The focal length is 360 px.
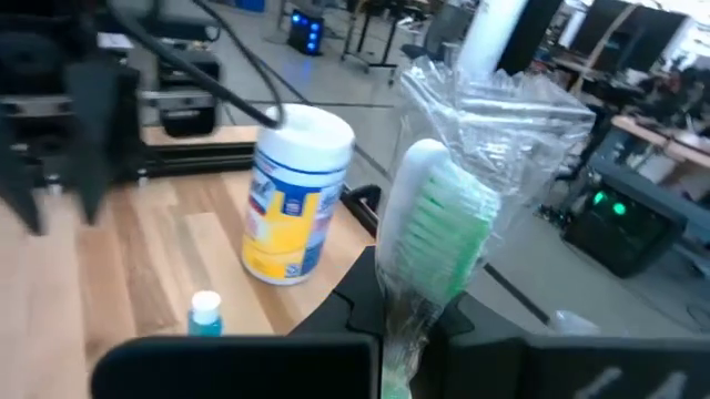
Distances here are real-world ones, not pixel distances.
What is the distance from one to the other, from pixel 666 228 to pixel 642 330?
66.8 cm

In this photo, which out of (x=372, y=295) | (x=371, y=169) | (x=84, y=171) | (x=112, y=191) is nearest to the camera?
(x=372, y=295)

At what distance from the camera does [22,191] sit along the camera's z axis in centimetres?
14.8

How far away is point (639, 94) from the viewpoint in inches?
114.12

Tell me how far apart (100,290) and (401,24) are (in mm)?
5555

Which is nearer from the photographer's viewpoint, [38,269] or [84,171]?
[84,171]

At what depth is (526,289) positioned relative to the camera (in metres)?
2.033

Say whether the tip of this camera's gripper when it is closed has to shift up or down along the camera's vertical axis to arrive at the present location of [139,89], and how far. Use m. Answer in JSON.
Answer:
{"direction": "up", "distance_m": 0.081}

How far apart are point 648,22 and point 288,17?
4.407m

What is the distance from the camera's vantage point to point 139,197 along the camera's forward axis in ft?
1.776

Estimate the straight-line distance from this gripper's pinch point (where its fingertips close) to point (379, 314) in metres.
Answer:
0.043

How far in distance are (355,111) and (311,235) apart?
10.852ft

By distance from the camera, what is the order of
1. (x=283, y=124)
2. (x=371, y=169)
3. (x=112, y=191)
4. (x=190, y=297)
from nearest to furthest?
(x=283, y=124) → (x=190, y=297) → (x=112, y=191) → (x=371, y=169)

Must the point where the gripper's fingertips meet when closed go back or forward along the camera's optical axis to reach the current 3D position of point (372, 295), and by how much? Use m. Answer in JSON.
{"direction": "back", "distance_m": 0.035}

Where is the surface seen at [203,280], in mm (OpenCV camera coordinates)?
(-190, 101, 451)

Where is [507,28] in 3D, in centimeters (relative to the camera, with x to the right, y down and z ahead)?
(236.9, -268.5, 558.5)

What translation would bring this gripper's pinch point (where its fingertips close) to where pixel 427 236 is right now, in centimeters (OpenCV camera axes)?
(0.4, -1.1, -3.6)

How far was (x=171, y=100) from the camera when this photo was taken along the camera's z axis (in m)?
0.222

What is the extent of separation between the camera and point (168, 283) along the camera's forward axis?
43.4 centimetres

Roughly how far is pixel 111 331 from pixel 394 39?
5.582 meters

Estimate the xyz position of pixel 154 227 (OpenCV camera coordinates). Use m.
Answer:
(-0.279, 0.038, 0.500)

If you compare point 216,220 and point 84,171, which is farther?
point 216,220

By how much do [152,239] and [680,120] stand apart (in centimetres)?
355.5

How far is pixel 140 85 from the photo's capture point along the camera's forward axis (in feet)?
0.661

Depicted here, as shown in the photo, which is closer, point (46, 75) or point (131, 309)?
point (46, 75)

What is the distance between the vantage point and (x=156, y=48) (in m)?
0.199

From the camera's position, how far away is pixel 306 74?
13.626 feet
